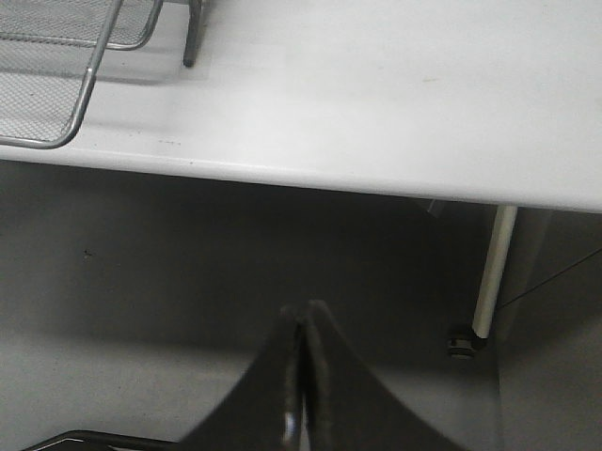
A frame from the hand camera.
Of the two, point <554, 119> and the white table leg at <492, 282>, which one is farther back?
the white table leg at <492, 282>
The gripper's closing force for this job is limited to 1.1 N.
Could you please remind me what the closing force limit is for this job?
The closing force limit for this job is 1.1 N.
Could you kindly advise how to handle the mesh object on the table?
Please grasp it gently by its thicker rim rather than by the fine mesh, which could bend or snag.
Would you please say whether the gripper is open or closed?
The dark, blurry shapes at the bottom centre seem to be the gripper's fingers, and they look closed or nearly closed.
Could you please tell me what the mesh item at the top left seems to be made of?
It seems to be made of metal wire mesh with a thicker metal rim.
